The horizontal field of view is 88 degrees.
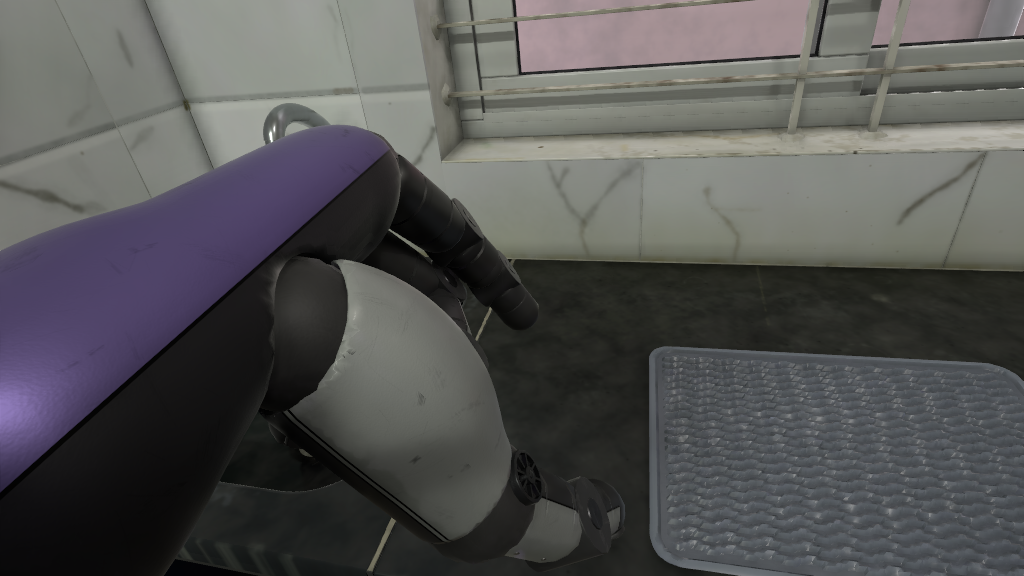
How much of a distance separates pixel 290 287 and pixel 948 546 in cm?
56.8

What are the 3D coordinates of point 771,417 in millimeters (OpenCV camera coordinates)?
(282, 141, 574)

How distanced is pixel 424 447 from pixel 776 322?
700 mm

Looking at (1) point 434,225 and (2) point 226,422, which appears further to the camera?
(1) point 434,225

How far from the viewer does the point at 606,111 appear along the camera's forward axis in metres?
0.895

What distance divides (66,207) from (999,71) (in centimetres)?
136.6

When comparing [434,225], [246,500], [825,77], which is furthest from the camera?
[825,77]

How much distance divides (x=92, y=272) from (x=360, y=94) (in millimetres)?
842

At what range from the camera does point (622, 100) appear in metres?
0.884

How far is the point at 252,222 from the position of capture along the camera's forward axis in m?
0.121

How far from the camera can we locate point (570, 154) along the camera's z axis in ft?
2.770

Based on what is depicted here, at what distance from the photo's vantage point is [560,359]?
70.0 cm

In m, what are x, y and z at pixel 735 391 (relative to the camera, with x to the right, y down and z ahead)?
(0.261, 0.121, 0.616)

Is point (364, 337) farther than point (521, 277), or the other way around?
point (521, 277)

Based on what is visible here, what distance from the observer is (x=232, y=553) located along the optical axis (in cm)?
51.7

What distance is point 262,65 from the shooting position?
864mm

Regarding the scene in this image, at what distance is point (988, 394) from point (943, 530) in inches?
8.41

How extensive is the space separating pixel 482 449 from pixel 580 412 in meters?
0.486

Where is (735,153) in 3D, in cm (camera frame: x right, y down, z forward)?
(32.7, -19.7, 77.3)

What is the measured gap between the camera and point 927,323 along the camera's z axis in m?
0.688

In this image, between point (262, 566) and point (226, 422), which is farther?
point (262, 566)

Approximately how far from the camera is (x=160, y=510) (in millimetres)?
85

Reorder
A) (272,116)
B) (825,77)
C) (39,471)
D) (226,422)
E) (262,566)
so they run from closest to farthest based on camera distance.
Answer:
(39,471)
(226,422)
(262,566)
(272,116)
(825,77)
